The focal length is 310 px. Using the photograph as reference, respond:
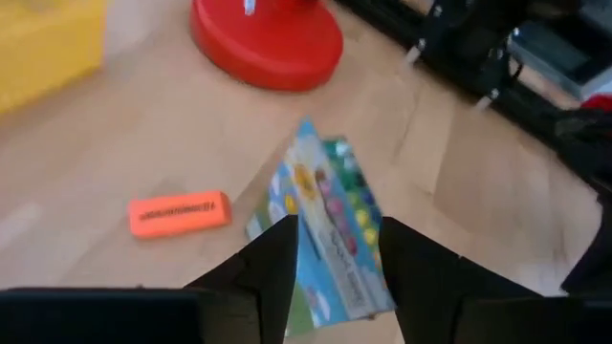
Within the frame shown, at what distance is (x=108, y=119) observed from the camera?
0.214m

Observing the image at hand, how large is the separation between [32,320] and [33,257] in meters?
0.172

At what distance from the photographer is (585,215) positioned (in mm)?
366

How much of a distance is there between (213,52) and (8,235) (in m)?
0.187

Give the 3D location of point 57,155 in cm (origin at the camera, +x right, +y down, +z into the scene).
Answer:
(-15.7, -1.3, 19.1)

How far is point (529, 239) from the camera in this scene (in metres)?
0.309

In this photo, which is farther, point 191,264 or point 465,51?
point 465,51

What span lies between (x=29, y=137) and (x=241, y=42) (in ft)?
0.535

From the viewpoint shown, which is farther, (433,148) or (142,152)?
(433,148)

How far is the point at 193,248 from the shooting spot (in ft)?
0.633

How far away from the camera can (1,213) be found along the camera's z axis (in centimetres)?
16.7

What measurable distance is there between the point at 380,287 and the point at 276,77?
214 millimetres

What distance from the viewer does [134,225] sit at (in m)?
0.181

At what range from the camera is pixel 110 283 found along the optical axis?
0.553ft

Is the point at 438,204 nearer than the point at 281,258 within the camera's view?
No

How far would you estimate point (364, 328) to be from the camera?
20.6 centimetres

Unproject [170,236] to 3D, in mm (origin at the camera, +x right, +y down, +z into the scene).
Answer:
(-86, 38, 192)

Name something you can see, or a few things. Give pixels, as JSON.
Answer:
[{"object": "yellow-and-green crayon box", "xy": [331, 191]}]
